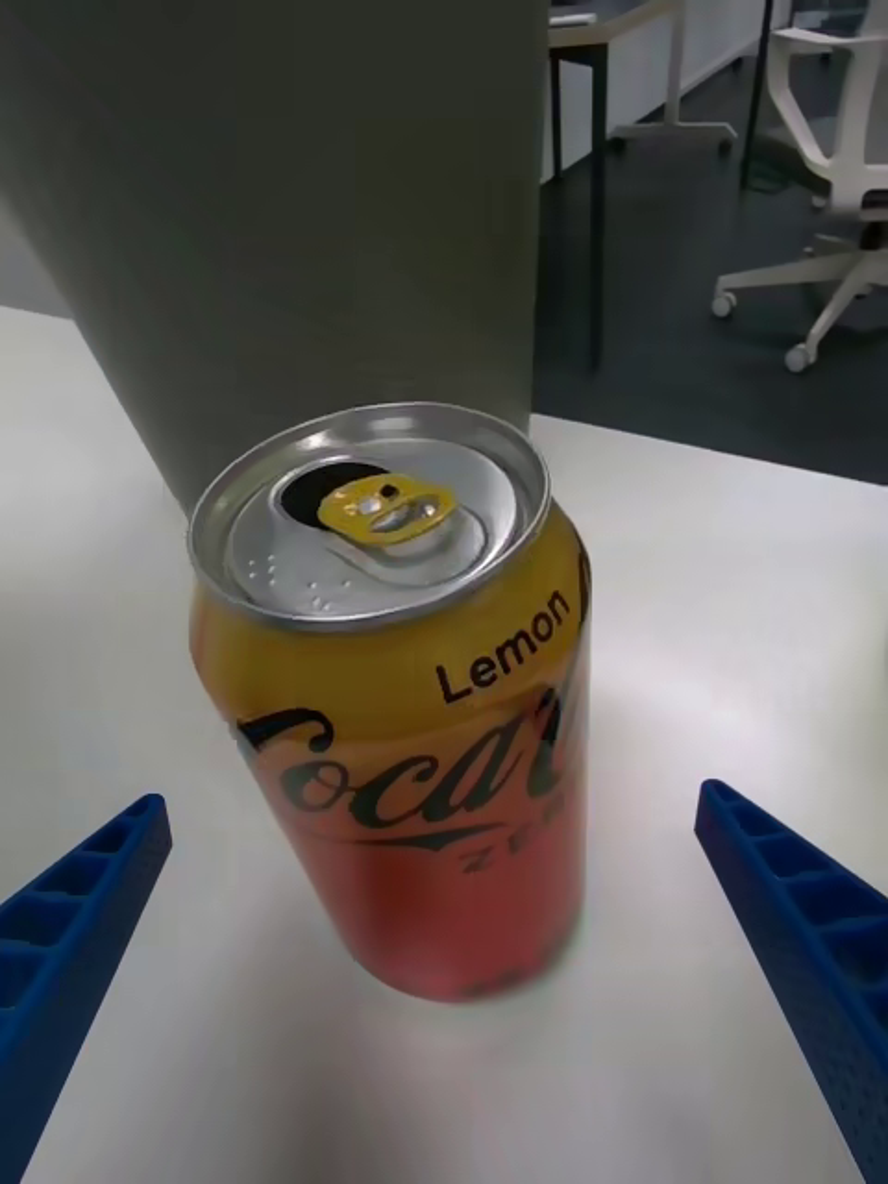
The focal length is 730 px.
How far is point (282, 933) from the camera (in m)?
0.203
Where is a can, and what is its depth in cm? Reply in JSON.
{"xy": [406, 648], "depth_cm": 10.3}
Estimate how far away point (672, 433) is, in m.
1.590
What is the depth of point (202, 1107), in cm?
17.2
